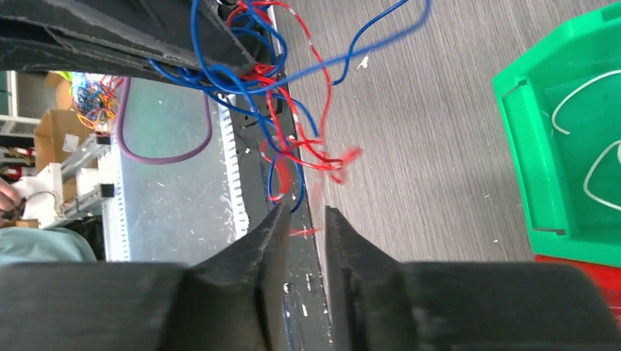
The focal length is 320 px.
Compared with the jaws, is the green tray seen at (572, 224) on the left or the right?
right

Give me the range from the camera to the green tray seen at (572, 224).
18.1 centimetres

